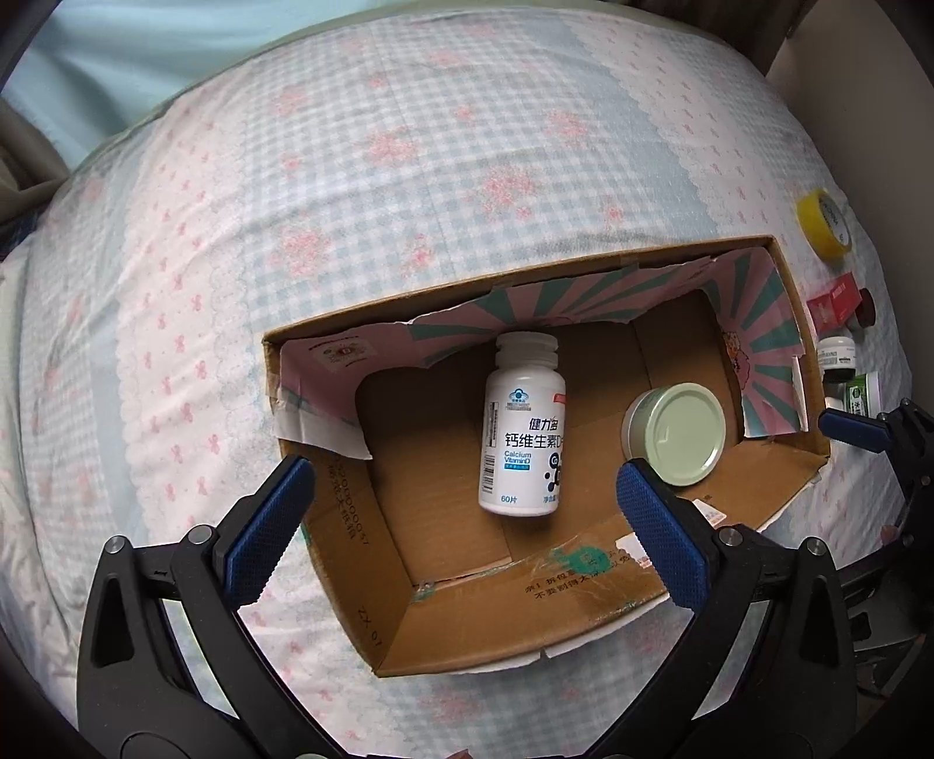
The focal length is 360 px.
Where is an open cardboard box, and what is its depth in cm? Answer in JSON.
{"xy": [467, 631], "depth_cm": 14.3}
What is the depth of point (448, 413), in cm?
23.0
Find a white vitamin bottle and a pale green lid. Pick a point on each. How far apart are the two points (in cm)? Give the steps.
White vitamin bottle: pixel (523, 427), depth ≈ 19.0 cm
Pale green lid: pixel (678, 432), depth ≈ 20.0 cm
Difference in the image plane ≈ 10.7 cm
Depth difference = 20.0 - 19.0 = 1.0 cm
Straight-line distance = √(difference in the image plane² + depth difference²) = √(10.7² + 1.0²) = 10.7 cm
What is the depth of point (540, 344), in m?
0.20
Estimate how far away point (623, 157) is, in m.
0.28
